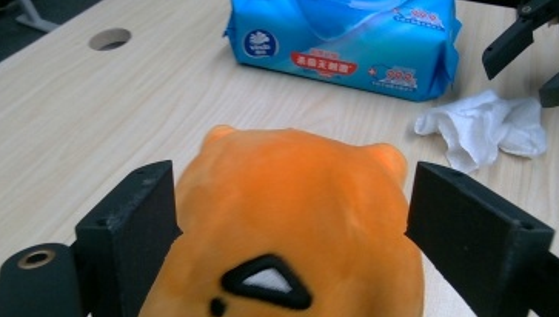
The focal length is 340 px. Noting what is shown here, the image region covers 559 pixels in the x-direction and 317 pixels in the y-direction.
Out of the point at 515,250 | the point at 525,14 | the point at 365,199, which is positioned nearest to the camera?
the point at 515,250

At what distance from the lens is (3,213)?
23.6 centimetres

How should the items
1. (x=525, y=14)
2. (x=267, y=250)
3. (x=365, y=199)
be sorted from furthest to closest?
1. (x=525, y=14)
2. (x=365, y=199)
3. (x=267, y=250)

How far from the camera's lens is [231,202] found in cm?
11.8

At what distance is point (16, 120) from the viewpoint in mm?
298

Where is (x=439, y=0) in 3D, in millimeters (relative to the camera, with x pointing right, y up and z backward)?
(136, 134, -289)

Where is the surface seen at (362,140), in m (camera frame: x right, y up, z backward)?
(0.068, 0.015, -0.279)

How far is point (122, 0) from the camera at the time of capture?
446 mm

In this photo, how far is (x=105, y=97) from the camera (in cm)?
31.7

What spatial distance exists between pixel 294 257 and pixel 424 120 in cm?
20.6

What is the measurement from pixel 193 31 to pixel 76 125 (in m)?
0.18

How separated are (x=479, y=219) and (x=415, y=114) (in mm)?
240

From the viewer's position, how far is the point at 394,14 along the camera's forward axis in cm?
27.2

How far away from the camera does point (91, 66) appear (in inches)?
13.76

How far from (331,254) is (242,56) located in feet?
0.85

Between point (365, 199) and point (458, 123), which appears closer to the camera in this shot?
point (365, 199)

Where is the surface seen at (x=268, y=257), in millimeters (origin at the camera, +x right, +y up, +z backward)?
(-4, -32, -107)

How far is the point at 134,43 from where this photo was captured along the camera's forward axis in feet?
1.24

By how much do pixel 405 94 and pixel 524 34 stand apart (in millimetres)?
90

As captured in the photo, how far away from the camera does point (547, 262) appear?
6.8cm

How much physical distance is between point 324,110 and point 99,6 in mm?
353

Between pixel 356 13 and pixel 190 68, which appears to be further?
pixel 190 68
